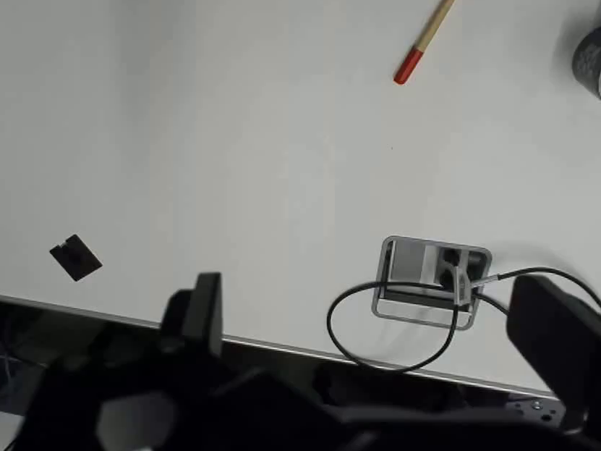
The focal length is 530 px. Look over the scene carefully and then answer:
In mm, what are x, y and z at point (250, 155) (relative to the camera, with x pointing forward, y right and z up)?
(819, -78, 109)

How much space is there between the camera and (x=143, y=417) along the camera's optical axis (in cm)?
11.0

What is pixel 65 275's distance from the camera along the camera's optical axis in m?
0.99

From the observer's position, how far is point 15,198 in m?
0.93

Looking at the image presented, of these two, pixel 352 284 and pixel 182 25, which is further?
pixel 352 284

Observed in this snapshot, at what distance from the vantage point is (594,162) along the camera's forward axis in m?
0.75

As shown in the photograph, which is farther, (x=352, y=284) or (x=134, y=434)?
(x=352, y=284)

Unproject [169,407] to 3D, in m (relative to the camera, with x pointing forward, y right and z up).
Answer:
(0.110, -0.028, -0.039)

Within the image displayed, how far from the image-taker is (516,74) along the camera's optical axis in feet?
2.33

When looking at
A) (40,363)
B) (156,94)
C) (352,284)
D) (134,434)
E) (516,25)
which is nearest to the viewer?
(134,434)

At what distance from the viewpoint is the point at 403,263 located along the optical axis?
0.87 meters

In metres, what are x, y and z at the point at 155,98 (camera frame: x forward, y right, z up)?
(0.799, -0.221, 0.194)

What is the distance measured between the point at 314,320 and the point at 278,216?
21.1 cm

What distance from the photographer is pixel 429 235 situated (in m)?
0.84

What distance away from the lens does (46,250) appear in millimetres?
974

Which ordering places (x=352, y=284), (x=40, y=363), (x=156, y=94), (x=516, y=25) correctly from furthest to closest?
(x=40, y=363), (x=352, y=284), (x=156, y=94), (x=516, y=25)

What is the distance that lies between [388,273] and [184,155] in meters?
0.38

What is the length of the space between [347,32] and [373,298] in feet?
1.41

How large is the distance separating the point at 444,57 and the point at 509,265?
336 millimetres

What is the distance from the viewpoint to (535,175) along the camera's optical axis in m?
0.77

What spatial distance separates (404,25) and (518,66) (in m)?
0.16

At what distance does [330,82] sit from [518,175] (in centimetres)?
29.5

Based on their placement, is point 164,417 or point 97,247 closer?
point 164,417
